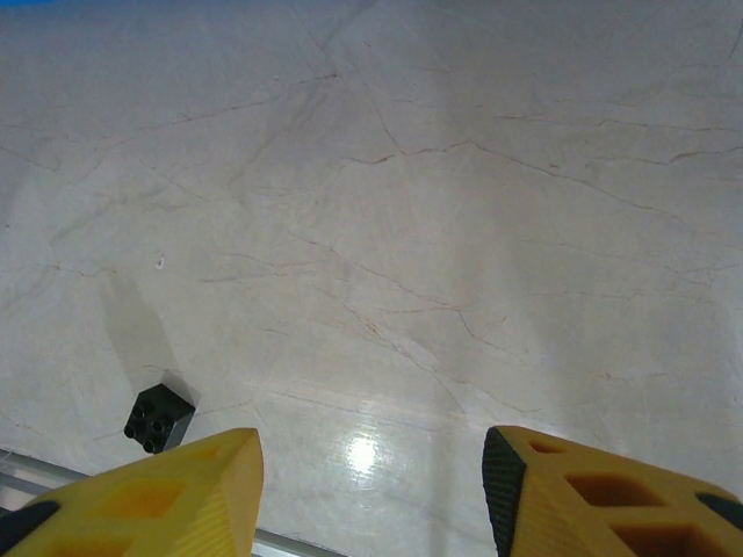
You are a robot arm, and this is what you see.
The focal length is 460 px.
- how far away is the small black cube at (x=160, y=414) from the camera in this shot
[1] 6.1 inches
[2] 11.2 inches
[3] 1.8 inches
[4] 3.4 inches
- 2
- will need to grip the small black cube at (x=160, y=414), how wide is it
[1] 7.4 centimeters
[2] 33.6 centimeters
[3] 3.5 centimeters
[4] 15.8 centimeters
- 3
